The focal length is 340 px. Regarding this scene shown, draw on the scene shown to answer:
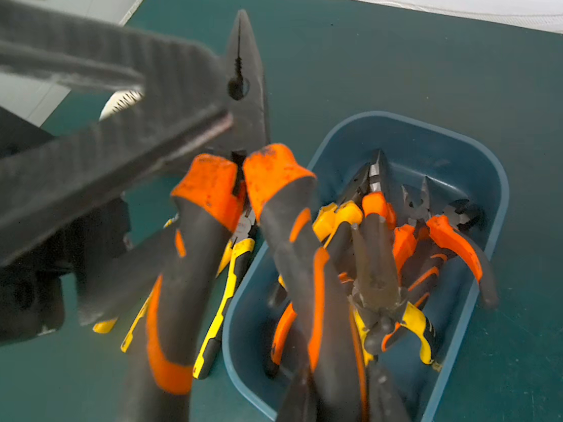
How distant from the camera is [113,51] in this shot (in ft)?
0.239

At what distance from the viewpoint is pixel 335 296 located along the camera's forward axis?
79 mm

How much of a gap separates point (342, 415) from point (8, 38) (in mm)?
92

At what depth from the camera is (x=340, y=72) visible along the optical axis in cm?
43.6

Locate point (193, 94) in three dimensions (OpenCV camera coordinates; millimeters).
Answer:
(-17, -22, 71)

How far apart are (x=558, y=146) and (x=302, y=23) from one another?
37.3 centimetres

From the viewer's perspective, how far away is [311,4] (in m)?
0.508

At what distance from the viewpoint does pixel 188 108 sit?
0.070m

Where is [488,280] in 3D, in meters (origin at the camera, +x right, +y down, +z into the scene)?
(0.143, 0.045, 0.217)

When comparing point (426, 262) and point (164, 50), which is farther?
point (426, 262)

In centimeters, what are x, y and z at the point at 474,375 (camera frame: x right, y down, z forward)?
(15.7, 12.4, 26.1)

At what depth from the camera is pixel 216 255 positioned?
0.285 ft

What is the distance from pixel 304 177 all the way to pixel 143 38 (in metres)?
0.046

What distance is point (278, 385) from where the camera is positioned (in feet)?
0.940

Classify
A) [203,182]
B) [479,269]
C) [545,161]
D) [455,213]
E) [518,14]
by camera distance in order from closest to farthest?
[203,182] → [479,269] → [455,213] → [545,161] → [518,14]

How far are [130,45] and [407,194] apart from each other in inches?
10.59

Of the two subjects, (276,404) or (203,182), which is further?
(276,404)

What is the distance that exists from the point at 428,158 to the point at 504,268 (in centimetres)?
11.4

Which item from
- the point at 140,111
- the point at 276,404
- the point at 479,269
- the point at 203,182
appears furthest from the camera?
the point at 276,404

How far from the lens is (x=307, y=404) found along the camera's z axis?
7.8 centimetres

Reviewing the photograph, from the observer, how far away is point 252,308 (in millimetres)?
298

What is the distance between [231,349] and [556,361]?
0.832ft
